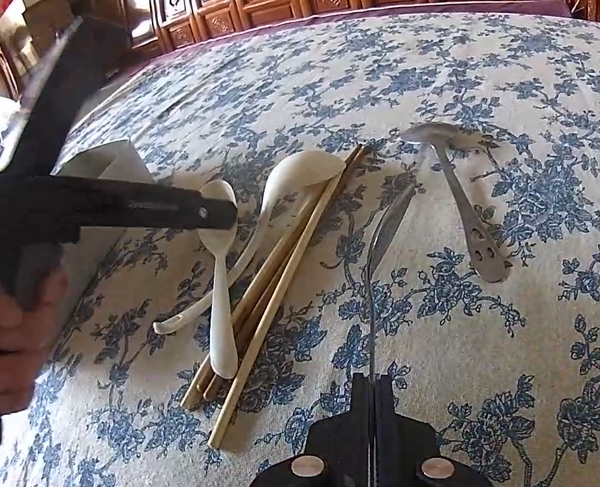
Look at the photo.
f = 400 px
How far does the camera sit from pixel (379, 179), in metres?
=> 0.264
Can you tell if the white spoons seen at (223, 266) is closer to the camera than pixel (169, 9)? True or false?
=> true
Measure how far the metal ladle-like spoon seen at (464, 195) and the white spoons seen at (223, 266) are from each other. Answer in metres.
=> 0.153
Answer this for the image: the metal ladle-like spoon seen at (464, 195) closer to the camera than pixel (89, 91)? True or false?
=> false
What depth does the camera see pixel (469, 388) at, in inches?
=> 5.8
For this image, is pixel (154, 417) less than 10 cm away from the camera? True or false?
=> false
